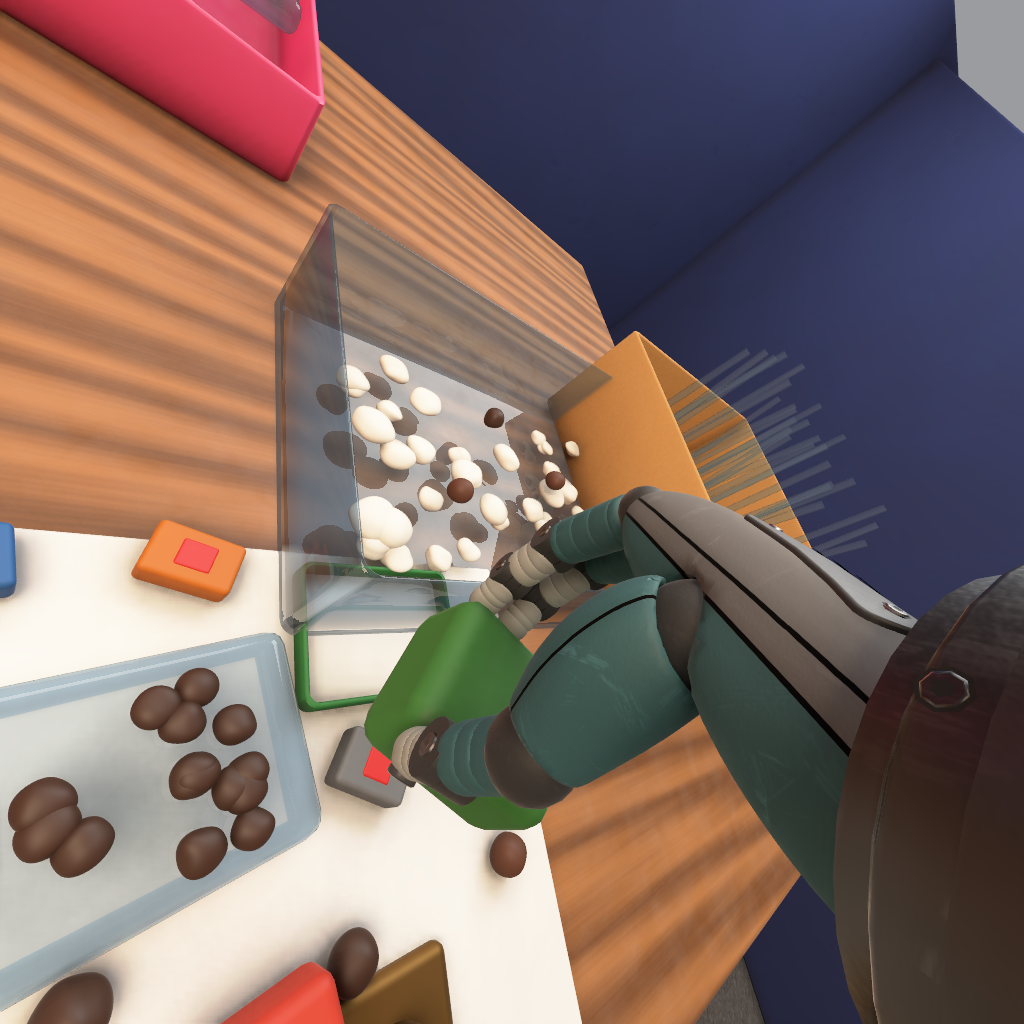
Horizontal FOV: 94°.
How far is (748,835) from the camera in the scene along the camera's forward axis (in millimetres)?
676

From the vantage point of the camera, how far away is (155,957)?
0.785 ft

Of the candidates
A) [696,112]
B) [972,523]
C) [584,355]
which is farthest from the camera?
[696,112]

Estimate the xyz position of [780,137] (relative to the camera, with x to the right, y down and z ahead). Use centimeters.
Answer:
(99.2, -138.3, 174.4)

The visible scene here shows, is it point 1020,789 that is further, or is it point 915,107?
point 915,107

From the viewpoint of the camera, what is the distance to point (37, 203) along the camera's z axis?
1.221 feet

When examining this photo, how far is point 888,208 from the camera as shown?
1.660 meters

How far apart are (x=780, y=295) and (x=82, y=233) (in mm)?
2150

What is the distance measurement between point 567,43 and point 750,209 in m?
1.052

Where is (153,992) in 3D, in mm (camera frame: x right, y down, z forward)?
(-178, 238, 234)

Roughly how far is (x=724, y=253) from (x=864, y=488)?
118.6cm

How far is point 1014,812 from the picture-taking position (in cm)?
2.9

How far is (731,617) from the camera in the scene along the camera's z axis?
0.216ft

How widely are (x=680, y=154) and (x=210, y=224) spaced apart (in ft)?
6.050

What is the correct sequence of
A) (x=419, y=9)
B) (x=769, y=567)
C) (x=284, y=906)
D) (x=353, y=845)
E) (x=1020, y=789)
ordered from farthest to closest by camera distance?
(x=419, y=9)
(x=353, y=845)
(x=284, y=906)
(x=769, y=567)
(x=1020, y=789)

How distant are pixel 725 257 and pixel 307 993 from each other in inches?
98.32

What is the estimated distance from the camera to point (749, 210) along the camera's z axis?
78.46 inches

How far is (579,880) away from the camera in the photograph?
445 millimetres

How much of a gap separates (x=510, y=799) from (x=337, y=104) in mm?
1051

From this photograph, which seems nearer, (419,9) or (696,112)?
(419,9)

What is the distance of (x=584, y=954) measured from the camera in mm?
415

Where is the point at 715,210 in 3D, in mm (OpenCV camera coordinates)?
(844, -1251, 1958)

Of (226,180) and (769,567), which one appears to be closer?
(769,567)
